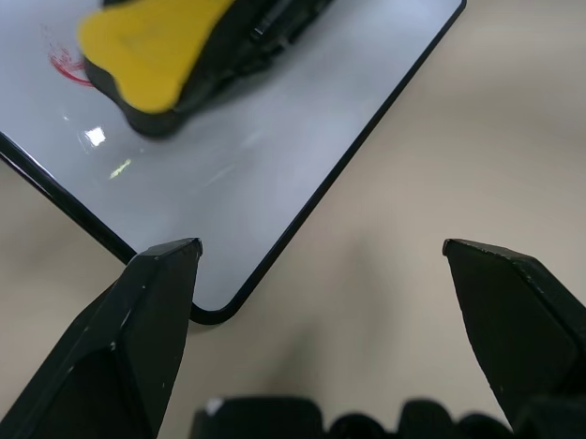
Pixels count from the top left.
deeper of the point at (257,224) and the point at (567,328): The point at (257,224).
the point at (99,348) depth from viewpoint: 0.057 metres.
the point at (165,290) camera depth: 0.076 metres.
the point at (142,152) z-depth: 0.130 metres.
